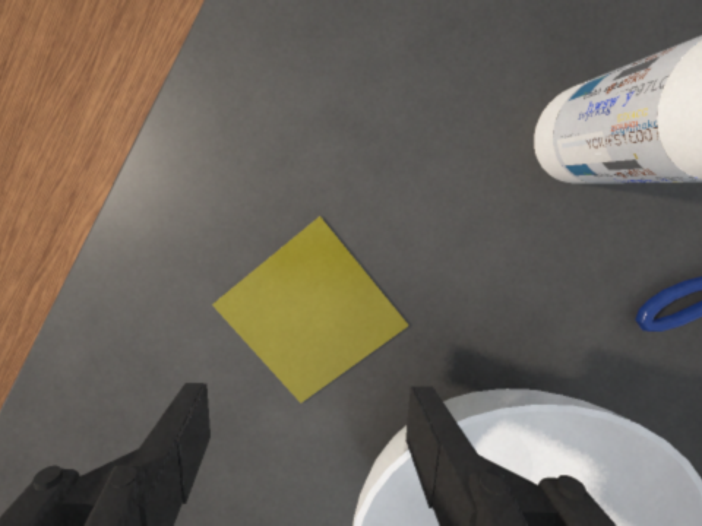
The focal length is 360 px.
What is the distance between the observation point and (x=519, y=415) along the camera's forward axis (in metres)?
0.22

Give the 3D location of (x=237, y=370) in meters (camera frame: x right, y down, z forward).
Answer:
(-0.070, 0.065, 0.208)

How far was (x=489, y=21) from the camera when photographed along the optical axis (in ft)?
0.60

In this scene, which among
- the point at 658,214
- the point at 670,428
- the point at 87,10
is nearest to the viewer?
the point at 658,214

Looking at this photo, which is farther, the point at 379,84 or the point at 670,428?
the point at 670,428

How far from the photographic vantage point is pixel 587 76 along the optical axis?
0.19 metres

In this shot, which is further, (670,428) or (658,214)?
(670,428)

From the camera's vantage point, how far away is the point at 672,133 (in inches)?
4.96

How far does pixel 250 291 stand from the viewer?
19.6cm

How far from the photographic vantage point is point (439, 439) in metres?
0.09

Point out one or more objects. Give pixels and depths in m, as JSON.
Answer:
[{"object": "bottle", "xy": [670, 114], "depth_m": 0.125}, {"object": "tile", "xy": [310, 311], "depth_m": 0.202}, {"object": "bowl", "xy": [550, 449], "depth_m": 0.227}]

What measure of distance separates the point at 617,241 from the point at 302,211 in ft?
0.55

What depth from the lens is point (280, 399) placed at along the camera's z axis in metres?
0.21

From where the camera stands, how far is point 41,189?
885mm

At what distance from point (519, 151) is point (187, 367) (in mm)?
219

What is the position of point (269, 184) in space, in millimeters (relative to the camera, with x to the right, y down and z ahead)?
(-45, -41, 187)

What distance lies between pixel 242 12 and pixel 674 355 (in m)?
0.29

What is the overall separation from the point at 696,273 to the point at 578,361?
0.243 ft
